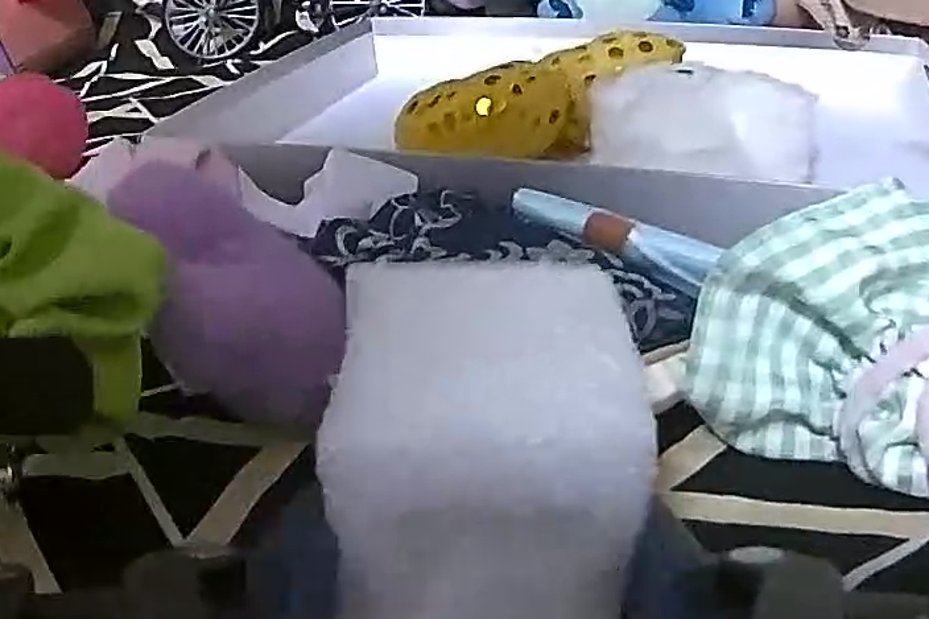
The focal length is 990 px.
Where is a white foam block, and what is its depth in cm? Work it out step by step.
Pixel: (488, 428)
Endpoints: (321, 482), (651, 482)
Span in the image = 651 - 321 = 330 px
True span ≈ 4.0 cm
Depth = focal length × true span / span in the image = 990 × 4.0 / 330 = 12.0 cm
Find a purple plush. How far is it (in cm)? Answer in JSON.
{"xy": [254, 320], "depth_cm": 21.2}
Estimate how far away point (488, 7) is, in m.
0.580
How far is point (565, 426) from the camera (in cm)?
11.5
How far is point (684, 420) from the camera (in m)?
0.225
